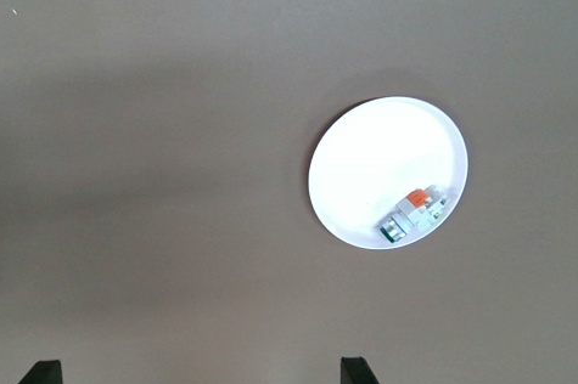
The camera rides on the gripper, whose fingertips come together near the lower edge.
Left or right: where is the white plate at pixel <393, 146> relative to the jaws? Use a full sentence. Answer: In this image, the white plate at pixel <393, 146> sits on the gripper's right.
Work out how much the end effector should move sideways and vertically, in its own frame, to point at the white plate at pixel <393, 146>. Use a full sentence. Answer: In the gripper frame, pointing the fingers straight at the white plate at pixel <393, 146> calls for a shift of 20.2 centimetres to the right and 7.3 centimetres up.
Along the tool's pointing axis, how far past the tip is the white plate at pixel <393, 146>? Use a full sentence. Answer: The along-axis distance from the fingertips to the white plate at pixel <393, 146> works out to 39.2 centimetres.
